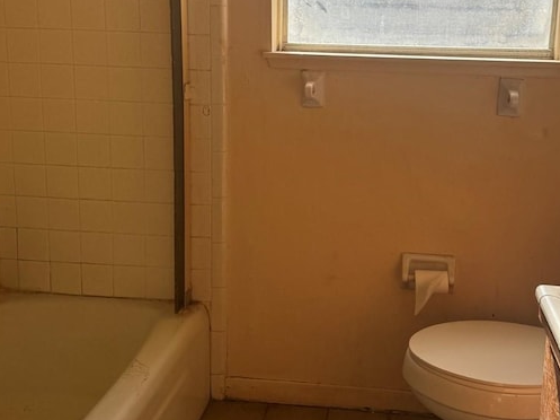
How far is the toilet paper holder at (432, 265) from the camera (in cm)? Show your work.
Edge pixels: (400, 269), (455, 271)
True size ≈ 17.8 cm
Size in pixels = √((455 − 400)² + (271 − 269)²) = 55 px
Focal length ≈ 650 px
Depth = focal length × true size ÷ size in pixels = 650 × 17.8 ÷ 55 = 210.4 cm
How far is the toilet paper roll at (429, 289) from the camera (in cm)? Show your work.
Edge pixels: (416, 270), (416, 315)
True size ≈ 14.5 cm
Size in pixels = 315 − 270 = 45 px
Depth = focal length × true size ÷ size in pixels = 650 × 14.5 ÷ 45 = 209.4 cm
